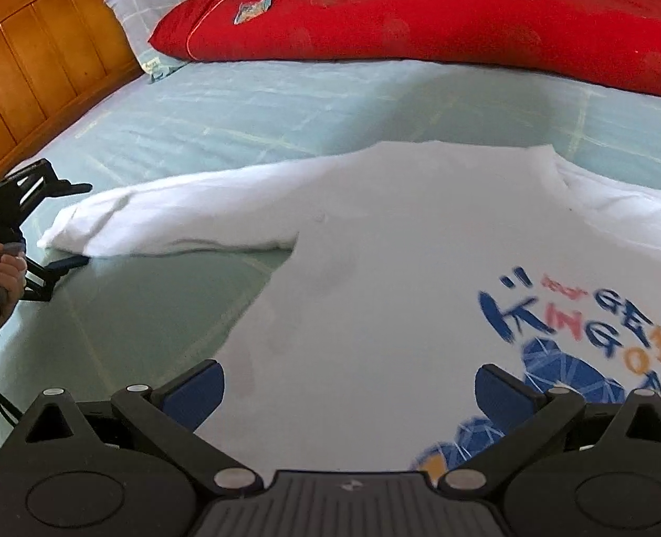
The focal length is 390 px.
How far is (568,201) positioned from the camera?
0.259 meters

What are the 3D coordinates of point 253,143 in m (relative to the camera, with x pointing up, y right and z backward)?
(0.155, -0.096, -0.459)

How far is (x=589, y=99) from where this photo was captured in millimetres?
371

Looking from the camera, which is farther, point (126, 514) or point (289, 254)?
point (289, 254)

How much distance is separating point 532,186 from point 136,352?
33.6 cm

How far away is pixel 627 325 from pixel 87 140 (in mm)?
964

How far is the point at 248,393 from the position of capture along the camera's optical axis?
21.9cm

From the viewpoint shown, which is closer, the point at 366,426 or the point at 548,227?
the point at 366,426

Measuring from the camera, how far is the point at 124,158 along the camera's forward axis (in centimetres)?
55.9

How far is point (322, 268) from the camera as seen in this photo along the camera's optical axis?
26.8 cm

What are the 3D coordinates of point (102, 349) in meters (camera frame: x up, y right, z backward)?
(-0.065, -0.189, -0.276)

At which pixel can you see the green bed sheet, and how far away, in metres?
(260, 114), 0.520 metres

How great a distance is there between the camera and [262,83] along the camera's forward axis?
62.0cm

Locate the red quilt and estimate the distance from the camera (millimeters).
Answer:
[470, 20], 449 millimeters

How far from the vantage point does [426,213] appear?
0.935ft

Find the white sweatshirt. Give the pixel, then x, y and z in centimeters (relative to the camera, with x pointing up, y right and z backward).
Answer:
[418, 282], at (-0.9, 5.5, -24.3)

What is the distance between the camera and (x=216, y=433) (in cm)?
20.6

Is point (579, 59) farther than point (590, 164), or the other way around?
point (579, 59)

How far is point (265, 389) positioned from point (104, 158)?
1.938 ft

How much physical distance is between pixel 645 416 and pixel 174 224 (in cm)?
38.3
